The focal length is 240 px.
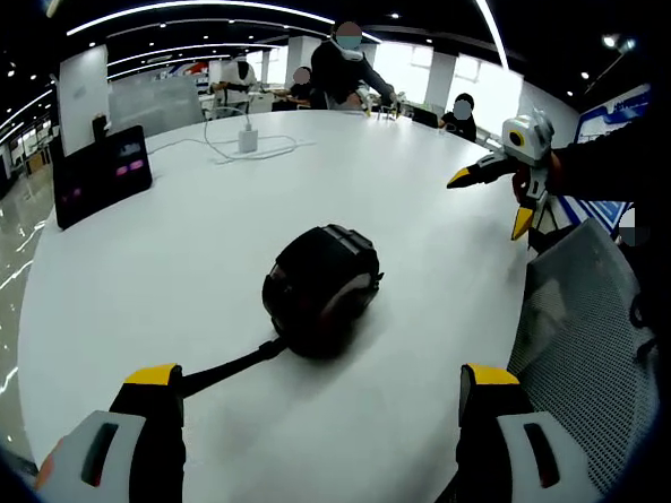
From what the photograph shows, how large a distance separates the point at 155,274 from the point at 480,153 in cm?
160.8

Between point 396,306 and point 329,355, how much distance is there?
8.7 centimetres

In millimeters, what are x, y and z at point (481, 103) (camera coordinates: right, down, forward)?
(3105, -3155, 3656)

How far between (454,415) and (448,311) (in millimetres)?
115

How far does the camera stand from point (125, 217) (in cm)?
27.9

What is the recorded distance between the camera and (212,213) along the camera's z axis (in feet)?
1.024

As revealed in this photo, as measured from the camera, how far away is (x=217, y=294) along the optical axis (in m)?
0.210

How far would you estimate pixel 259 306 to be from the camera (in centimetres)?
20.9

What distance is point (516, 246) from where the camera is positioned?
0.367 meters

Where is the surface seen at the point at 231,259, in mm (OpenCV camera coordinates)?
(-115, 8, 249)

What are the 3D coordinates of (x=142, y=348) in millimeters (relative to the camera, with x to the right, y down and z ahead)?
(-171, 85, 147)

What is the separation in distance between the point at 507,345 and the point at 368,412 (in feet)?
0.583

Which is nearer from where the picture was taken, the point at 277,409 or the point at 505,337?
the point at 277,409

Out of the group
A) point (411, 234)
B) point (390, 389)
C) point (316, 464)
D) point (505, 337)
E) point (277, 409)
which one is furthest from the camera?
point (411, 234)

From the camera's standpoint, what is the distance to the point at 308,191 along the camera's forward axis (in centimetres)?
39.2

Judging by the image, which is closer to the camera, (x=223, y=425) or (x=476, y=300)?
(x=223, y=425)

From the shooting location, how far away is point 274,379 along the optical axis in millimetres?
159

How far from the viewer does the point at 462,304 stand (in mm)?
243

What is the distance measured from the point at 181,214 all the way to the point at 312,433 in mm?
330

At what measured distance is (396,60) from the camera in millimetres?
4457

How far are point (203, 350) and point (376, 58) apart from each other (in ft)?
23.204

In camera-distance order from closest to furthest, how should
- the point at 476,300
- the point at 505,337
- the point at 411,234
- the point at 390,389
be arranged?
the point at 390,389
the point at 505,337
the point at 476,300
the point at 411,234

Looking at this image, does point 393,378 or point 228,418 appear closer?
point 228,418
